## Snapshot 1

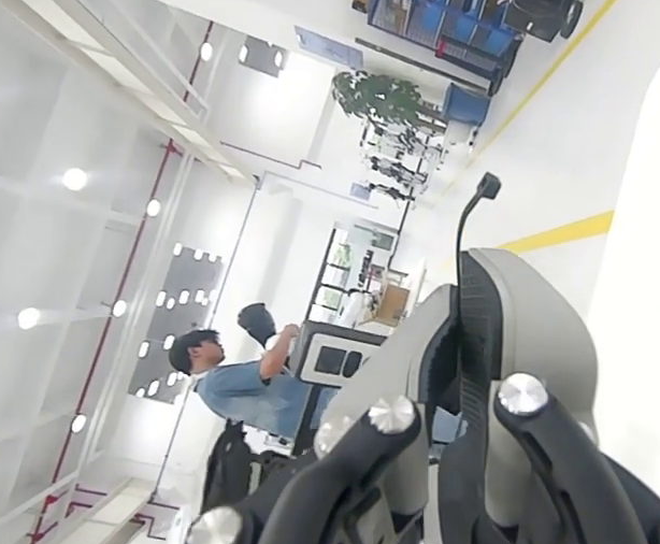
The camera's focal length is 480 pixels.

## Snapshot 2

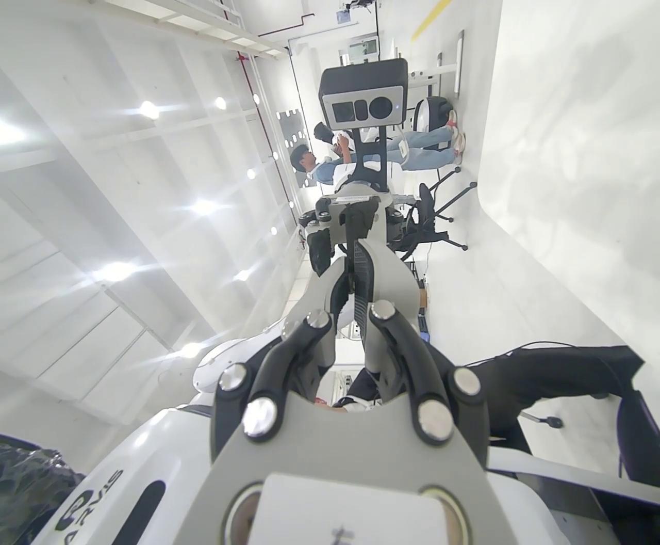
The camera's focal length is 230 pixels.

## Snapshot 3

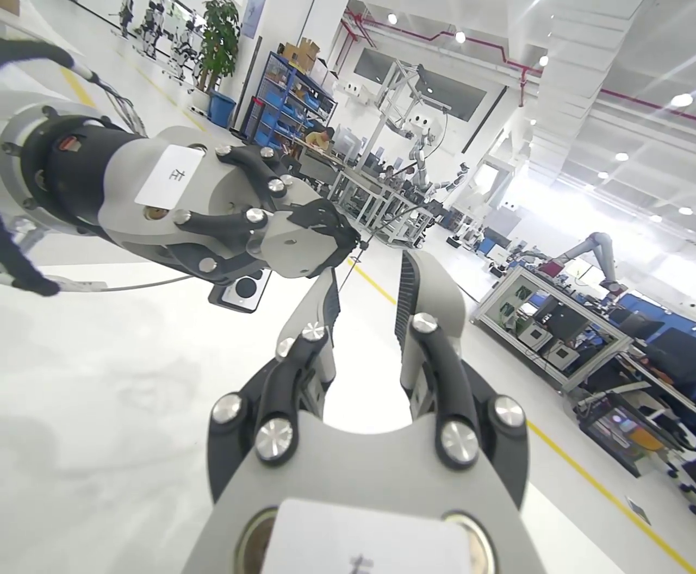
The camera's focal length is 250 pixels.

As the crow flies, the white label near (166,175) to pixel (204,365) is 0.30 m.
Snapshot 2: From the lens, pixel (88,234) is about 2.67 m away.
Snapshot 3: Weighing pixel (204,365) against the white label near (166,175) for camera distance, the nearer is the white label near (166,175).
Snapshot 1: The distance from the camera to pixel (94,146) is 6.19 m.
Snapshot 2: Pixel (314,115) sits 5.69 m from the camera.
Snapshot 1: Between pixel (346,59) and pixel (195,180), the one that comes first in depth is pixel (346,59).
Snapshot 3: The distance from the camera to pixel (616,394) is 2.22 m.
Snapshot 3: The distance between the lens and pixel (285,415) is 0.06 m.
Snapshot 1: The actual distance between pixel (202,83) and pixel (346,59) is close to 2.69 m.
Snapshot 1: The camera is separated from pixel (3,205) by 5.27 m.
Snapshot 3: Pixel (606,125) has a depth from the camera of 4.18 m.
